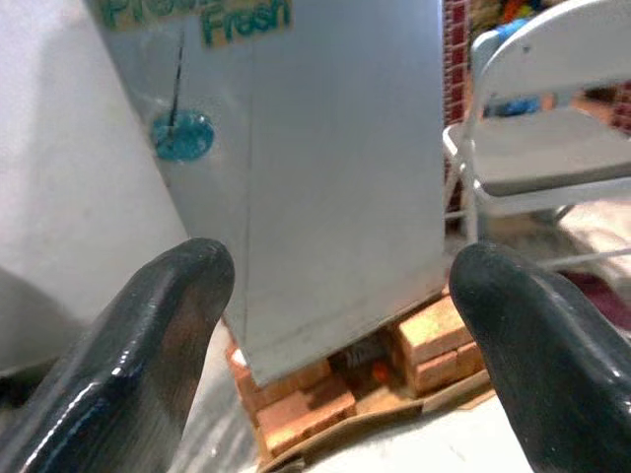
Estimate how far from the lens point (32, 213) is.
89.5 cm
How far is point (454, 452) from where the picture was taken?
79.6 cm
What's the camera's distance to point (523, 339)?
7.3 cm
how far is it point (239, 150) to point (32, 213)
66.5 cm
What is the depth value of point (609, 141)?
89.9 cm
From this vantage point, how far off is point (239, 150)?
51.8 cm
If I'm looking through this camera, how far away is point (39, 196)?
88.6 cm
